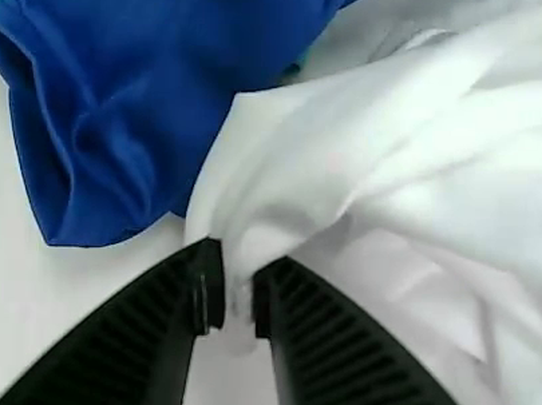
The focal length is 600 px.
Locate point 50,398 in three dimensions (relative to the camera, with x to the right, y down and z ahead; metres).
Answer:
(-0.032, 0.028, 0.087)

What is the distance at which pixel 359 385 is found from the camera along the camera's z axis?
0.093 metres

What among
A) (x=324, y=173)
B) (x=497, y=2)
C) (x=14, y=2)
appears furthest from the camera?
(x=14, y=2)

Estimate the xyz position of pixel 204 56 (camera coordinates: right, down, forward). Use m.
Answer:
(-0.018, -0.040, 0.164)

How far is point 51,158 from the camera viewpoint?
184 millimetres

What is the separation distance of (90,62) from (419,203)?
12.5cm

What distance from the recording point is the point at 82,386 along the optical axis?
91mm

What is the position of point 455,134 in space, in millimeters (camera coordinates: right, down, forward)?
(42, -16, 139)

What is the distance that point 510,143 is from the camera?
5.50 inches

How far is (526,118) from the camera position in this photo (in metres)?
0.139

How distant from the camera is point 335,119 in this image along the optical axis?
5.51 inches

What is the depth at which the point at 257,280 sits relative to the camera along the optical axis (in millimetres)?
131

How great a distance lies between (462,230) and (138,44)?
4.19 inches

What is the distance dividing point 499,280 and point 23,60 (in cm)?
16.5

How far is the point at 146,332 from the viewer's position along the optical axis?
0.104 meters

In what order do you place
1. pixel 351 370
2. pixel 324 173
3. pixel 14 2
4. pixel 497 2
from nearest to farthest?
pixel 351 370 < pixel 324 173 < pixel 497 2 < pixel 14 2

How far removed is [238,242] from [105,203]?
0.059m

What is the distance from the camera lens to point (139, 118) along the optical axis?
0.580 feet

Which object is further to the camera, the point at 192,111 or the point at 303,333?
the point at 192,111

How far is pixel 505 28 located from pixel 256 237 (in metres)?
0.076

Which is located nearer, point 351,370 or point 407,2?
point 351,370

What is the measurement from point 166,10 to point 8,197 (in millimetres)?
127

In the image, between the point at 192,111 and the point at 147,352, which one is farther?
the point at 192,111
